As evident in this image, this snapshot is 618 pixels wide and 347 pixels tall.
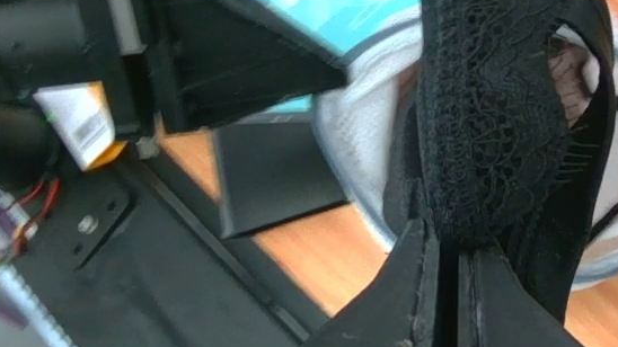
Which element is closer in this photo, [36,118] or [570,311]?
[570,311]

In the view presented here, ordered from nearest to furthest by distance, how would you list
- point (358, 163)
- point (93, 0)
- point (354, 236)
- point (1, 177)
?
point (93, 0) < point (358, 163) < point (354, 236) < point (1, 177)

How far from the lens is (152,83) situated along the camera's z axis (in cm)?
32.0

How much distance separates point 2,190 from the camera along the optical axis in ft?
1.933

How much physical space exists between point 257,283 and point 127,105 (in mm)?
224

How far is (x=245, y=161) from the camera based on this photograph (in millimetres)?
511

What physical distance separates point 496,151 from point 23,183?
510 millimetres

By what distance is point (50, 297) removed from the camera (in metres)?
0.575

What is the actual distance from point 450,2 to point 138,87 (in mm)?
198

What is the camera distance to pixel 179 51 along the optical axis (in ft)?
1.057

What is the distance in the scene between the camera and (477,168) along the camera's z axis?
0.128 meters

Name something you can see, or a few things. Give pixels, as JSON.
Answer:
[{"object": "black lace garment", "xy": [483, 71]}]

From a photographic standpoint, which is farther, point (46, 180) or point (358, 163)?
point (46, 180)

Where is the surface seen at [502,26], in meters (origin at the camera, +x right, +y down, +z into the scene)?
(0.038, -0.029, 0.139)

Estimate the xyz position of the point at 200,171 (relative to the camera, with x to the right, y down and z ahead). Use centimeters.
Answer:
(-7.3, -0.2, 54.3)

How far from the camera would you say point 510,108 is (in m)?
0.133

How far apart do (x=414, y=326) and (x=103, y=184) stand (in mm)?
507

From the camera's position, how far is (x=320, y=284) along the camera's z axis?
1.588ft
